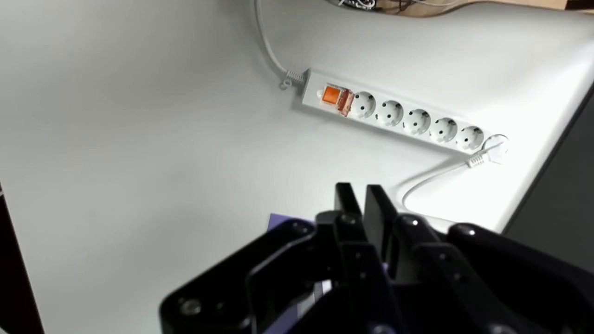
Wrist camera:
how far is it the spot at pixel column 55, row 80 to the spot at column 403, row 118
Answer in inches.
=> 20.4
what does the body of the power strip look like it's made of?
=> white plastic
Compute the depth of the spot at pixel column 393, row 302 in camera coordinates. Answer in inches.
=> 3.1
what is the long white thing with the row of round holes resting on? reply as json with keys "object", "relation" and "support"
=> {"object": "power strip", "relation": "on", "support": "white table"}
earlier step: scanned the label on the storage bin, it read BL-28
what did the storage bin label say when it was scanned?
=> the storage bin label said BL-28.
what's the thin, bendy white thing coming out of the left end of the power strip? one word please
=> cable
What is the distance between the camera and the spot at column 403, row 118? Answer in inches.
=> 19.3
